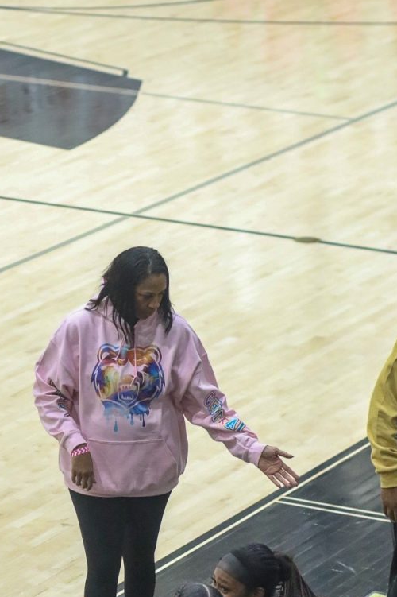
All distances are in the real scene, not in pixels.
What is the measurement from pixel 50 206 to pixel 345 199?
1715mm

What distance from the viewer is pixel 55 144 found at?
2073cm

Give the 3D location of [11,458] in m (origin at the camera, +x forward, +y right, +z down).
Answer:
(12.82, -0.75, 0.64)

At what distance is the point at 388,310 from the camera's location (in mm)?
15622

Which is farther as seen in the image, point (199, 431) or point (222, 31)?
point (222, 31)

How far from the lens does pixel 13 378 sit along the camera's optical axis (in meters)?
14.2

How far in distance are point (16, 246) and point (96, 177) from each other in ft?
7.16

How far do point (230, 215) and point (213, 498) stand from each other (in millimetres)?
6100

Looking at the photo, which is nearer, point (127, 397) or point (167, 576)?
point (127, 397)

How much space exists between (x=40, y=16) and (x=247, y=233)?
947 cm

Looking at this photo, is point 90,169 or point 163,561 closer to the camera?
point 163,561

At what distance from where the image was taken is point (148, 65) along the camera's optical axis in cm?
2414

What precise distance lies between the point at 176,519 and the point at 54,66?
488 inches

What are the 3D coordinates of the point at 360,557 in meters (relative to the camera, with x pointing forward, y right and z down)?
(11.14, 0.56, 0.90)

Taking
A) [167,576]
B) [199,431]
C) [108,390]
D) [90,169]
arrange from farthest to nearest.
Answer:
[90,169] > [199,431] > [167,576] > [108,390]

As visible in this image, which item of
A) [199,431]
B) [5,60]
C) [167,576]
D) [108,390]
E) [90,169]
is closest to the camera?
[108,390]

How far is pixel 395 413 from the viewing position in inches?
340

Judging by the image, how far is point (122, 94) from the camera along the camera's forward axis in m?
22.6

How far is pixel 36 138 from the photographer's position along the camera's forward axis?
20.9m

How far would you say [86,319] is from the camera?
29.7ft

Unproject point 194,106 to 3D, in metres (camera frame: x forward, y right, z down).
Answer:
(22.01, -0.03, -1.31)

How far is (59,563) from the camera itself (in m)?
11.3

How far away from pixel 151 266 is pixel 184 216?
937 centimetres
